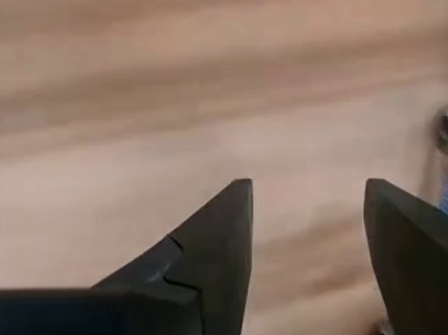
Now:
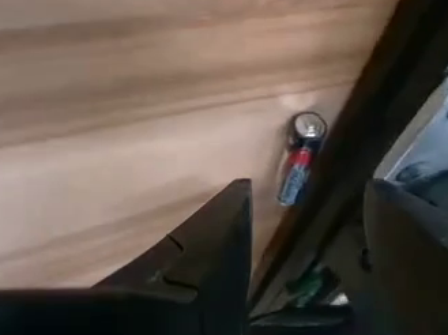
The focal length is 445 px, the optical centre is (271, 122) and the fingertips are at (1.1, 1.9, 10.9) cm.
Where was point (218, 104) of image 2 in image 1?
[371, 82]
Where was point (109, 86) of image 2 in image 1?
[277, 58]
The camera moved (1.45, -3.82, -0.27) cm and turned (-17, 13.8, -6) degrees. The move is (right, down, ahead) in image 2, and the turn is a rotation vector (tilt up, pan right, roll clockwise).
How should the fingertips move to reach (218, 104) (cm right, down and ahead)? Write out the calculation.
Same point in image 1: (371, 82)
Lens distortion: small
Without the rotation = (371, 82) rotated by (17, -13.8, 6) degrees = (276, -51)
Shift in y = -51 - 104 = -155 px
Pixels from centre = -51 - 122 = -173 px
Depth = (focal length × move down - pixels from centre × move ahead) / shift = (445 × (-3.82) - (-173) × (-0.27)) / (-155) = (-1699.9 - 46.71) / (-155) = -1746.61 / (-155) = 11.3 cm
Right of the camera = (x - centre x) × depth / focal length = (218 - 271) × 11.3 / 445 = -1.3 cm
Down from the camera = (y - centre y) × depth / focal length = (104 - 122) × 11.3 / 445 = -0.5 cm
From the fingertips = (right, down, depth) - fingertips = (-1.3, -0.5, 11.3) - (1.1, 1.9, 10.9) = (-2.4, -2.4, 0.4) cm
Between the fingers? no
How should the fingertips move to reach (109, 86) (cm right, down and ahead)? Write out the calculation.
Same point in image 1: (277, 58)
Lens distortion: small
Without the rotation = (277, 58) rotated by (17, -13.8, 6) degrees = (178, -96)
Shift in y = -96 - 86 = -182 px
Pixels from centre = -96 - 122 = -218 px
Depth = (focal length × move down - pixels from centre × move ahead) / shift = (445 × (-3.82) - (-218) × (-0.27)) / (-182) = (-1699.9 - 58.86) / (-182) = -1758.76 / (-182) = 9.7 cm
Right of the camera = (x - centre x) × depth / focal length = (109 - 271) × 9.7 / 445 = -3.5 cm
Down from the camera = (y - centre y) × depth / focal length = (86 - 122) × 9.7 / 445 = -0.8 cm
From the fingertips = (right, down, depth) - fingertips = (-3.5, -0.8, 9.7) - (1.1, 1.9, 10.9) = (-4.6, -2.7, -1.2) cm
Between the fingers? no
